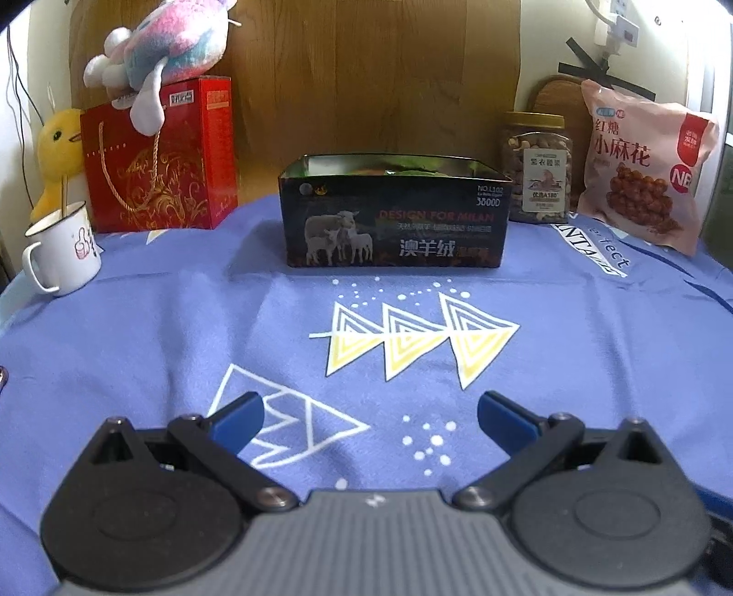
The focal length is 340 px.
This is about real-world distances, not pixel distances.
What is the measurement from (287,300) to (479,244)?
17.3 centimetres

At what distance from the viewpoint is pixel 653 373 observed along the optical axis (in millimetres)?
188

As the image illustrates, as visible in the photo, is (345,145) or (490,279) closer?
(490,279)

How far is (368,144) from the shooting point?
17.68 inches

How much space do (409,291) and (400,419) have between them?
0.389 feet

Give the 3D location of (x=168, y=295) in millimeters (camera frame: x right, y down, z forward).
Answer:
(-177, -17, 253)

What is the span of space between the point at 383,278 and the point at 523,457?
0.22 metres

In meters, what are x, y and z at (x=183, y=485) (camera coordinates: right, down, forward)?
(-0.039, 0.035, 0.056)

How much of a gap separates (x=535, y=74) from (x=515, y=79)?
0.04 meters

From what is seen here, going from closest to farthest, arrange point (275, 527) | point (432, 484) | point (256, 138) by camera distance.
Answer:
point (275, 527), point (432, 484), point (256, 138)

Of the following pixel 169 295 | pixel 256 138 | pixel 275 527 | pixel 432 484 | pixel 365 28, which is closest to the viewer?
pixel 275 527

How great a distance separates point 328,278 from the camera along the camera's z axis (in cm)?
27.9

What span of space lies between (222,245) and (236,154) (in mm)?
203

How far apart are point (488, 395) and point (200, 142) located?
38.7 centimetres

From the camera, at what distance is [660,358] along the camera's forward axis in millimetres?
198

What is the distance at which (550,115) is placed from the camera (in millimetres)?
341

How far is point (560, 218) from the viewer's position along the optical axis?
1.339ft

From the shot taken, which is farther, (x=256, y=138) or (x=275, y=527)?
(x=256, y=138)

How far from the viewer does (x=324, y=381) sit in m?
0.20

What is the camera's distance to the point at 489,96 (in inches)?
15.75

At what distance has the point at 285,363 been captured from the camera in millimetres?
205

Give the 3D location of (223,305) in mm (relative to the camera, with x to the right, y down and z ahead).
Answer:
(-119, -8, 249)

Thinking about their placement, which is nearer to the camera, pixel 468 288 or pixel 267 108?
pixel 468 288
